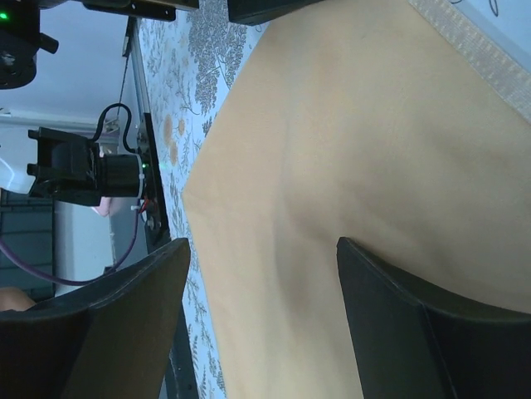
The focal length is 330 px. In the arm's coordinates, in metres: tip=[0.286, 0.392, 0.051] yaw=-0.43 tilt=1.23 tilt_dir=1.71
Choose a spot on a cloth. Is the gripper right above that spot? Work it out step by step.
Cloth: at (371, 137)
Where the gripper would land: (316, 242)
Error right in the picture ≈ 0.035 m
Error up in the picture ≈ 0.047 m
Picture right, in the arm's axes = (cos(yaw), sin(yaw)) = (cos(-0.43), sin(-0.43)) = (0.909, -0.417)
Picture up, in the arm's axes = (-sin(yaw), cos(yaw)) = (0.417, 0.909)
Move = error right × picture right + error up × picture up = 0.035 × (0.909, -0.417) + 0.047 × (0.417, 0.909) = (0.051, 0.028) m
New position = tip + move = (0.286, 0.392) + (0.051, 0.028) = (0.337, 0.420) m
Distance to move = √(0.051² + 0.028²) = 0.058 m
Lined up (within 0.02 m)? 0.058 ≥ 0.02, so no
